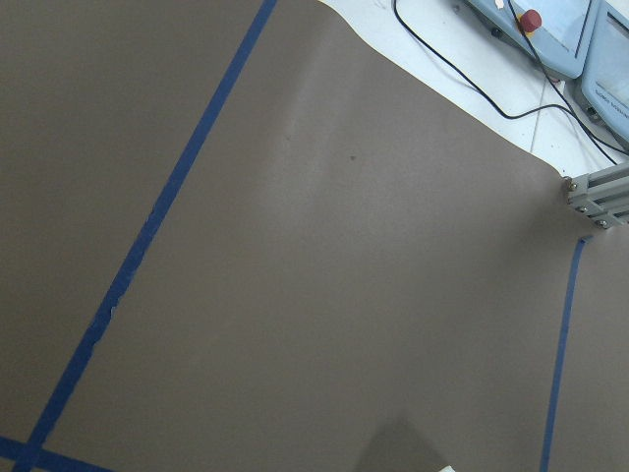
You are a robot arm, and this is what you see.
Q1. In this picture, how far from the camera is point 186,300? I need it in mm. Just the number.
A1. 316

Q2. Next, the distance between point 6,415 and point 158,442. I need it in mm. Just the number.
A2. 88

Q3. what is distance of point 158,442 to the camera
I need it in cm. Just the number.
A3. 29.2

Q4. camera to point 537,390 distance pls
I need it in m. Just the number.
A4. 0.430

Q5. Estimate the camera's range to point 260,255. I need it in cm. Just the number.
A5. 34.6

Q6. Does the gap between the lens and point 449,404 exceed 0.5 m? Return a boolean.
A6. False

